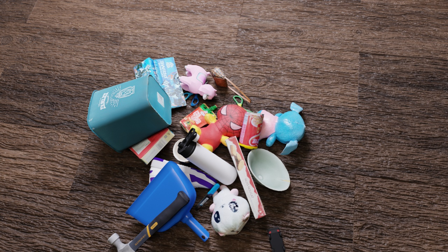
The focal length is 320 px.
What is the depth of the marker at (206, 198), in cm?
109.6
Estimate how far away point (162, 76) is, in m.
1.244
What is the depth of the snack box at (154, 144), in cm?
116.6
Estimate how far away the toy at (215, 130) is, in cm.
116.2
